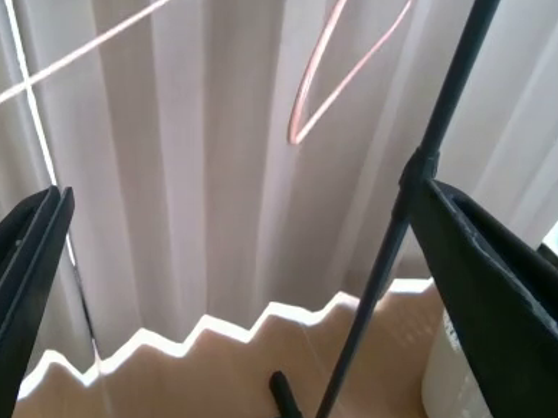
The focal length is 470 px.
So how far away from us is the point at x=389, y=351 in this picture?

around 134.4 cm

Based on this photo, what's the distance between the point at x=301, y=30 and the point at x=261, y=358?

around 83.2 cm

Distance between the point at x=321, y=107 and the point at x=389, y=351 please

around 73.4 cm

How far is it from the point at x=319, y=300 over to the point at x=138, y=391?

around 55.0 cm

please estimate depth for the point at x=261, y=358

around 126.1 cm

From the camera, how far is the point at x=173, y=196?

around 93.8 cm

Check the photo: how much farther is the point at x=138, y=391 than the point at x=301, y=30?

around 29.4 cm

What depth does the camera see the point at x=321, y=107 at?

around 97.5 cm

